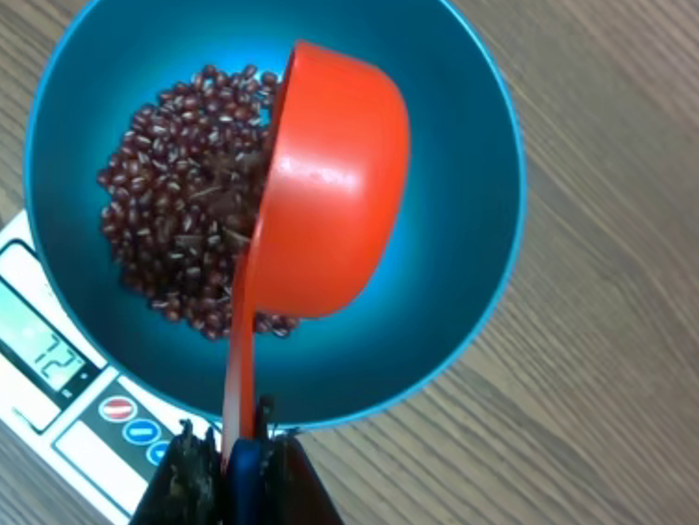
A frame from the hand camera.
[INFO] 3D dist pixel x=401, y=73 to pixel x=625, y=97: 181 millimeters
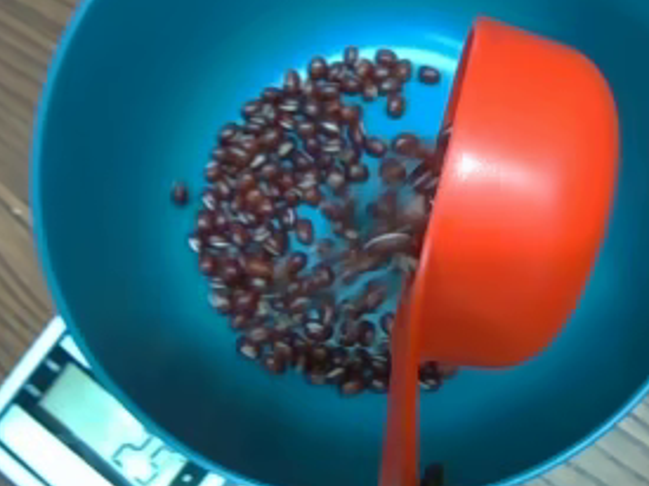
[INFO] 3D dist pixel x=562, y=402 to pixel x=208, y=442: 89 millimeters
